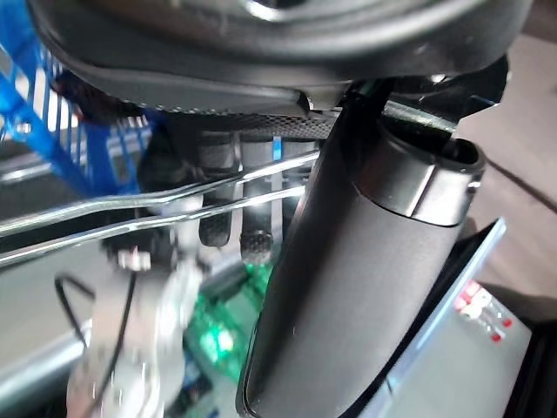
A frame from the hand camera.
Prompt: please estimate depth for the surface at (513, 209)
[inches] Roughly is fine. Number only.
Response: 47

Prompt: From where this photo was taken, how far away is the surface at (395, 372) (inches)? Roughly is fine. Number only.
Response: 24

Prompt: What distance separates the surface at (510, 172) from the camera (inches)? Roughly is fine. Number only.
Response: 45

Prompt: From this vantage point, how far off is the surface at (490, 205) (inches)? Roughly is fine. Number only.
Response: 49

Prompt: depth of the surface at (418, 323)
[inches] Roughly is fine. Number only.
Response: 28

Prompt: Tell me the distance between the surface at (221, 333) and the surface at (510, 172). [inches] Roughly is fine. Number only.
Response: 49

